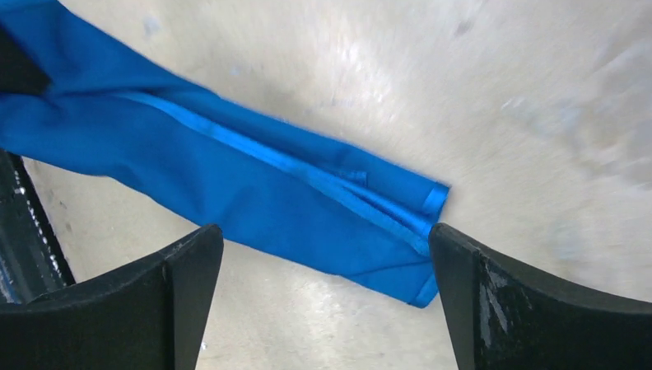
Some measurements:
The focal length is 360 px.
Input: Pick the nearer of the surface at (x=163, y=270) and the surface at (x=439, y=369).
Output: Going with the surface at (x=163, y=270).
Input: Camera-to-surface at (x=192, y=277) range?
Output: Somewhere near 11.5 cm.
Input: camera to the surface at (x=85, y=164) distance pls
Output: Somewhere near 18.7 cm.
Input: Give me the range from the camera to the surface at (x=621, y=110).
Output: Its depth is about 19.2 cm.
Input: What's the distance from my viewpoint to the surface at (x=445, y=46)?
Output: Looks like 21.8 cm.
